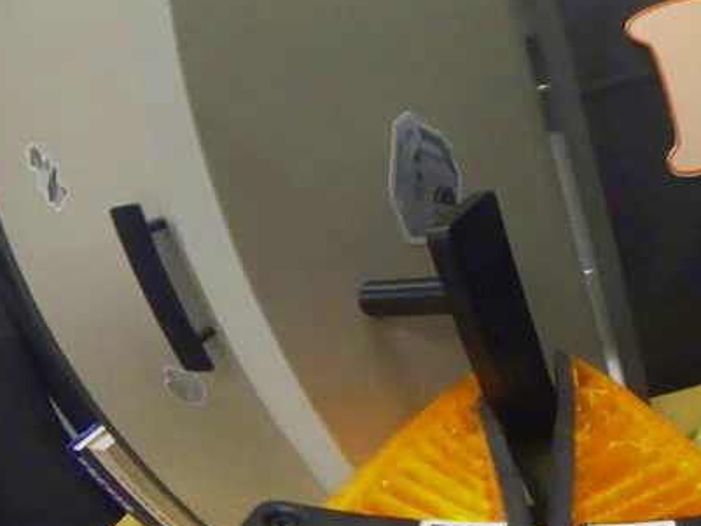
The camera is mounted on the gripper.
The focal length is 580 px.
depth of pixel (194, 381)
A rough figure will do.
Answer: 49cm.
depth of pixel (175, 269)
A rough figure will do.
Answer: 41cm.
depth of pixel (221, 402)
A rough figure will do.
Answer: 49cm.
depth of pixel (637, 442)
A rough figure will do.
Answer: 10cm.
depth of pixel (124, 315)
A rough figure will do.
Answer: 48cm.
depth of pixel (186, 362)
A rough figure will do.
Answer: 44cm.
